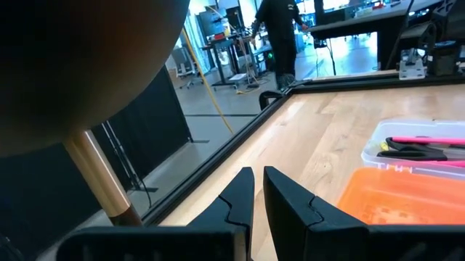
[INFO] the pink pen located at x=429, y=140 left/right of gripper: Right
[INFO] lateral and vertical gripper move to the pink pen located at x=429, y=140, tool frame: 0.27 m right / 0.07 m down
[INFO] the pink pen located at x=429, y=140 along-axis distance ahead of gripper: 0.22 m
